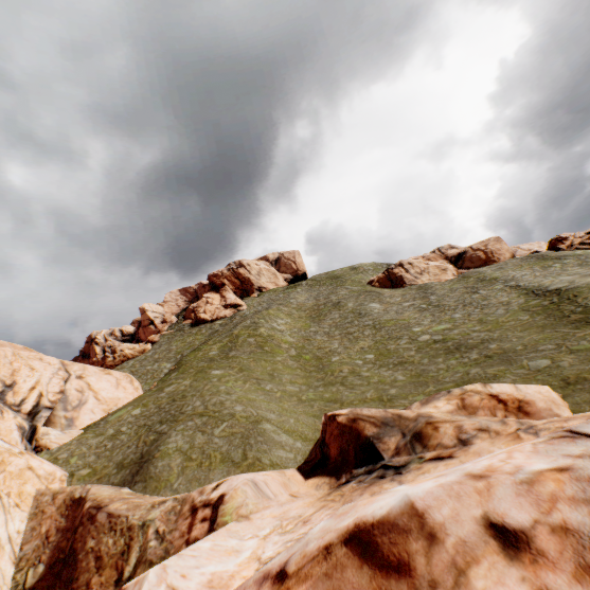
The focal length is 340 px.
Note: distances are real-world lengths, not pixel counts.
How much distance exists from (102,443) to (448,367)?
81.3 feet

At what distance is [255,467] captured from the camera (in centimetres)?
1583

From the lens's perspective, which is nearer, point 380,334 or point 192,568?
point 192,568

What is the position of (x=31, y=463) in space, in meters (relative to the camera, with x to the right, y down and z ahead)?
(-13.70, 8.80, 17.69)

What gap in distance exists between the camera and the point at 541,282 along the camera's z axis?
3546 cm

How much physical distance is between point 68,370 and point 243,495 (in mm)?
24408

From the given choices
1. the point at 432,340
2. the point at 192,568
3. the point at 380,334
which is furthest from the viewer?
the point at 380,334

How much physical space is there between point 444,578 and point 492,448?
8157 millimetres

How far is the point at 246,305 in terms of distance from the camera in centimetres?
7683

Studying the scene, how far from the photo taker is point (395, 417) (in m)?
14.0

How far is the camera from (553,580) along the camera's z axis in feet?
9.10

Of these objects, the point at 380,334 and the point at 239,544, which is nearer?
the point at 239,544

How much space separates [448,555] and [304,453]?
50.0 ft

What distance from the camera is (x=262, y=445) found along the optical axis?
1753 cm

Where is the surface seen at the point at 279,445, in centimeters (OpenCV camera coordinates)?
(-82, 788, 1756)

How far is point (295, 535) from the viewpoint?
8744 mm

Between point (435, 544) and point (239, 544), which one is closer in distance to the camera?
point (435, 544)

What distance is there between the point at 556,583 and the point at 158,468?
17.9 meters

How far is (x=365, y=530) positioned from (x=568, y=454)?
8.18 ft

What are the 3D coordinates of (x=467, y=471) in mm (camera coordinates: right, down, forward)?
(1883, 1938, 3642)

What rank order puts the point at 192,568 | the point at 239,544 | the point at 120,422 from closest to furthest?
the point at 192,568 < the point at 239,544 < the point at 120,422

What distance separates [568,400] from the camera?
1559cm

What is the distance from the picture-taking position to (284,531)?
9.37m
